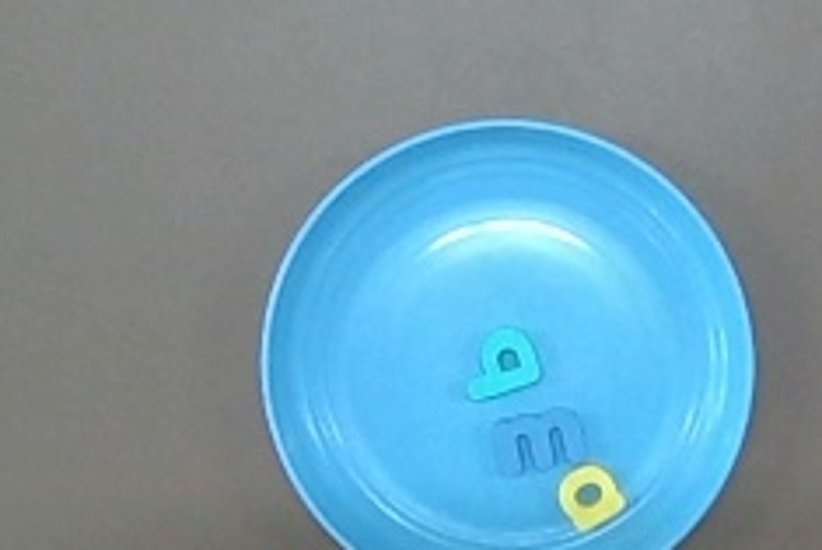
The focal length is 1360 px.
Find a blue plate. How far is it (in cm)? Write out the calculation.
Position in the image: (505, 348)
Edge pixels: (264, 366), (753, 366)
Size in the image = 753 - 264 = 489 px
True size: about 19.6 cm
Depth = focal length * true size / size in the image = 1360 * 19.6 / 489 = 54.5 cm
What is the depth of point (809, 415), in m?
0.570
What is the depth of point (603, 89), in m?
0.548
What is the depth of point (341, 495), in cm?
55.8
